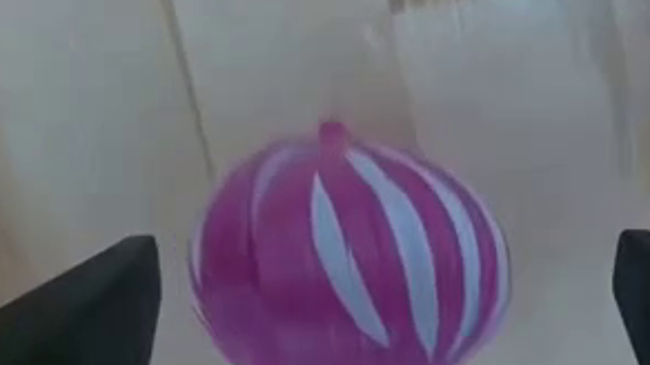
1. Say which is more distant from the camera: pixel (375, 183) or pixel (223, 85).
Pixel (223, 85).
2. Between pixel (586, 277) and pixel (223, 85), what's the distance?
About 8.5 cm.
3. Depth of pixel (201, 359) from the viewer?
About 16.2 cm.
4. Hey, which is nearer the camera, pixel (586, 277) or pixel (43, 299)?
Pixel (43, 299).
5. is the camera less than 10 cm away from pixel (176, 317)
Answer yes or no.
No.
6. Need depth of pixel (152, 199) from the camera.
About 15.7 cm.
